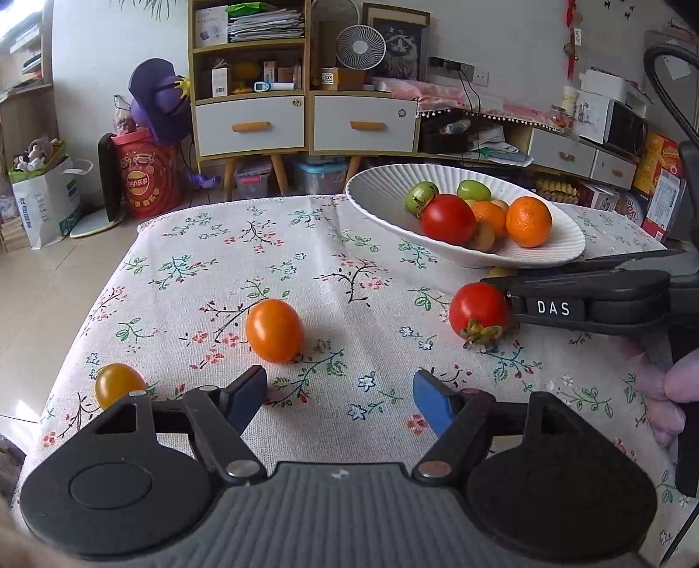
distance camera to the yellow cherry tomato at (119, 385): 0.119m
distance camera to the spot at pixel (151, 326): 0.177m
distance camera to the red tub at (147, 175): 0.932m
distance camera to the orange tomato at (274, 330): 0.152m
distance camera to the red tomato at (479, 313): 0.162m
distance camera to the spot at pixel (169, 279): 0.215m
